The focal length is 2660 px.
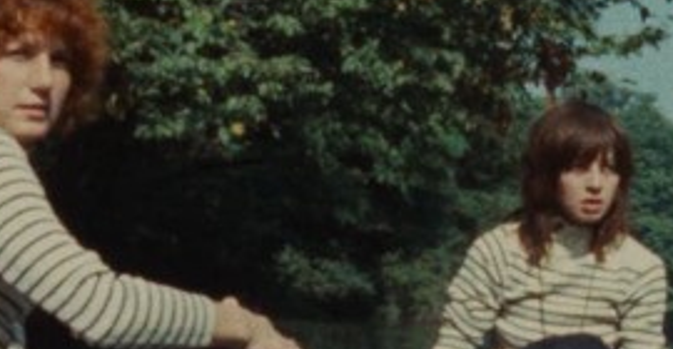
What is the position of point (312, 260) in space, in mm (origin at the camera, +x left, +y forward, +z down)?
(411, 46220, 1494)

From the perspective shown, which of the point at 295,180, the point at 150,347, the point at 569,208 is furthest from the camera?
the point at 295,180

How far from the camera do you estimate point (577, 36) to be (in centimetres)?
2195

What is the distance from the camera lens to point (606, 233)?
689cm

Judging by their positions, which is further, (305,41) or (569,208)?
(305,41)

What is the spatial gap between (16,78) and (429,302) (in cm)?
6656

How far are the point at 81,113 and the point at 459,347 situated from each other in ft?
8.00

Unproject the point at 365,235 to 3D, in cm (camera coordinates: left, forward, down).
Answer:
(-48, 4446, 102)

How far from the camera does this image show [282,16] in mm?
19383

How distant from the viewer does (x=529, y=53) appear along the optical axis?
22442 millimetres

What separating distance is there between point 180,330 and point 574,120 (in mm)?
2439

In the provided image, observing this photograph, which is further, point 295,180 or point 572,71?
point 295,180

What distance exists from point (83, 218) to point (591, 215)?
1970 centimetres

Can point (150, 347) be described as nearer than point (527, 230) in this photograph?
Yes

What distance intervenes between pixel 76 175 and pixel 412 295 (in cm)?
4368

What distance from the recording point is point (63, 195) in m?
25.5

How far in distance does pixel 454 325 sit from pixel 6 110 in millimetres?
2694

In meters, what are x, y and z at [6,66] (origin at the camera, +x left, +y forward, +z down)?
(0.57, 4.58, -0.19)

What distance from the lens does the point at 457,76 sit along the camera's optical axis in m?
20.4

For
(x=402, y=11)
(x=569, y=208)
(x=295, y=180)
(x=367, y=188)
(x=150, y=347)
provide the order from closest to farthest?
(x=150, y=347)
(x=569, y=208)
(x=402, y=11)
(x=295, y=180)
(x=367, y=188)

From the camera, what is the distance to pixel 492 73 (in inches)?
882

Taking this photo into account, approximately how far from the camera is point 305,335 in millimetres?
50592

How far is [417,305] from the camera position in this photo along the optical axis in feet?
238
